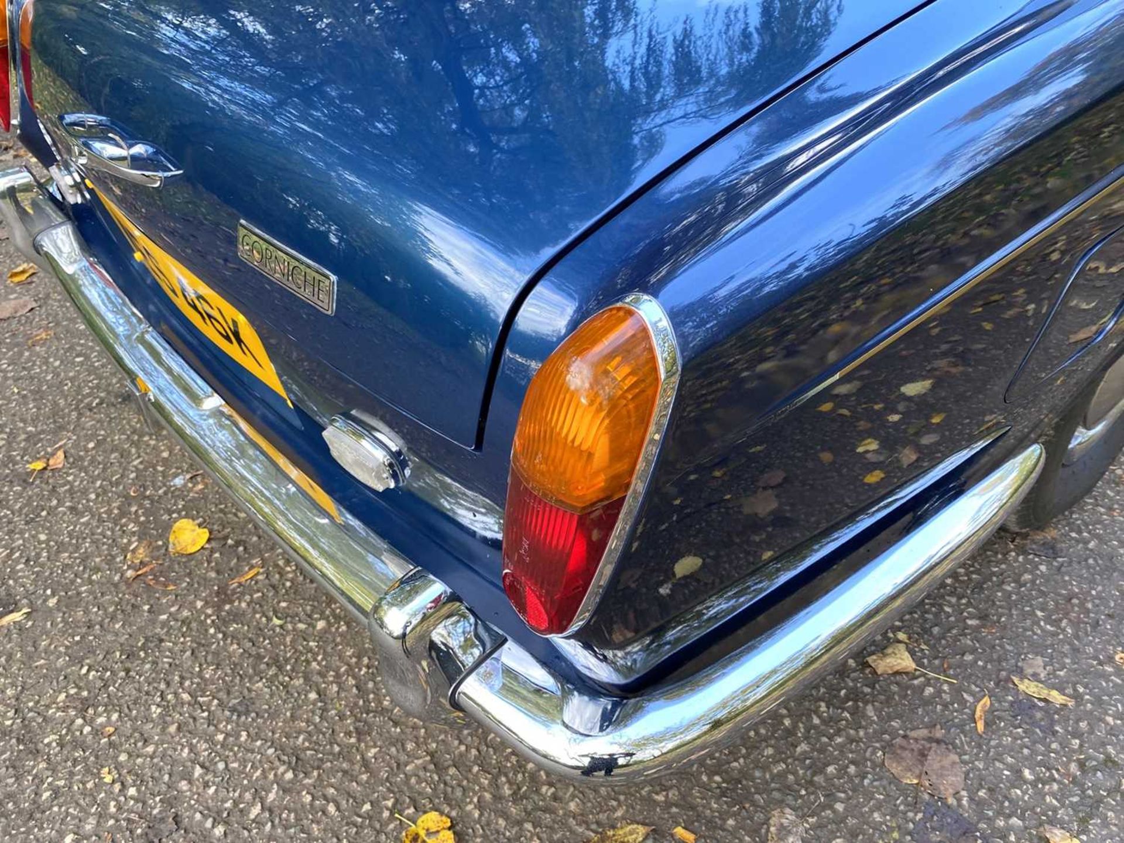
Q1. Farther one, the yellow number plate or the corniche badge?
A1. yellow number plate

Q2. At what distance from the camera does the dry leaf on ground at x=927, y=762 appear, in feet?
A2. 5.3

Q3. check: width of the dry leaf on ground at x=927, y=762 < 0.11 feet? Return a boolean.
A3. false

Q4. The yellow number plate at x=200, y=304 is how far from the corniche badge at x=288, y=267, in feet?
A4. 0.9

